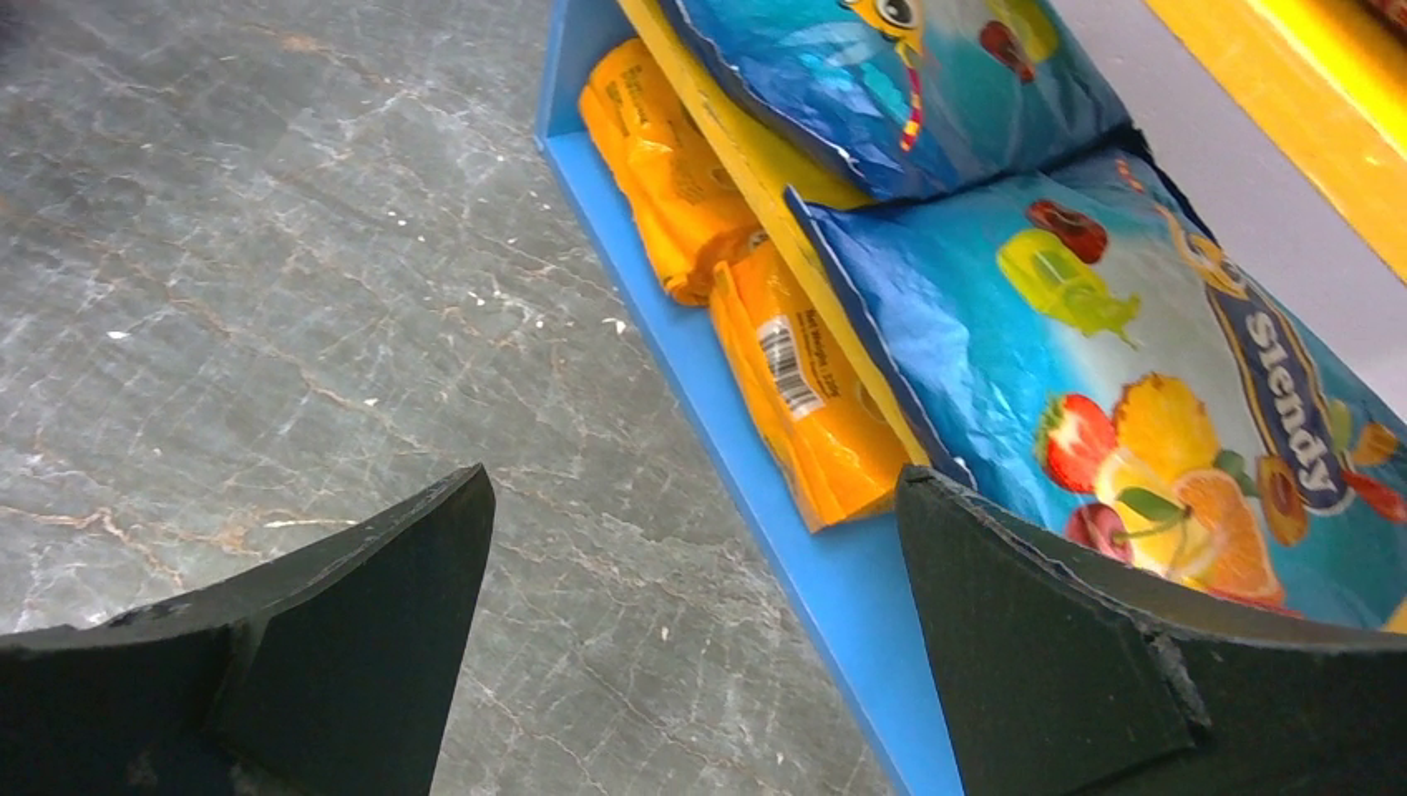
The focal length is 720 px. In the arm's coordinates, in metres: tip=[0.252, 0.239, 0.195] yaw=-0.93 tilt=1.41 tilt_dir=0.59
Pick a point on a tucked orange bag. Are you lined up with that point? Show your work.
Tucked orange bag: at (837, 451)
Going straight down, the gripper lands at: (567, 643)
Error right in the picture ≈ 0.098 m
Error up in the picture ≈ 0.071 m
Picture right, in the arm's axes = (cos(yaw), sin(yaw)) = (cos(-0.93), sin(-0.93)) = (0.598, -0.802)
Picture up, in the arm's axes = (-sin(yaw), cos(yaw)) = (0.802, 0.598)
Move = error right × picture right + error up × picture up = 0.098 × (0.598, -0.802) + 0.071 × (0.802, 0.598) = (0.116, -0.036) m
New position = tip + move = (0.252, 0.239) + (0.116, -0.036) = (0.368, 0.203) m
Length of the move = √(0.116² + (-0.036)²) = 0.121 m
Lined up (within 0.02 m)? 0.121 ≥ 0.02, so no
